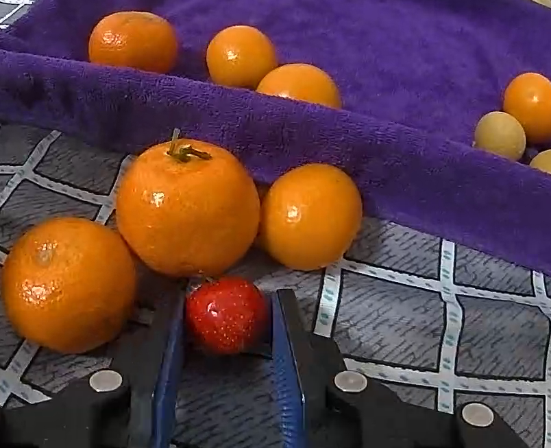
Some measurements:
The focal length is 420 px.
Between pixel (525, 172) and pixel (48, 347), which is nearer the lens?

pixel (48, 347)

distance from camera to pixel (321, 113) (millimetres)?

134 mm

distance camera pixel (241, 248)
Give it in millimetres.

122 mm

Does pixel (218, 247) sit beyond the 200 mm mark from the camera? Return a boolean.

false

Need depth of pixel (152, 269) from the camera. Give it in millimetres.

120 mm

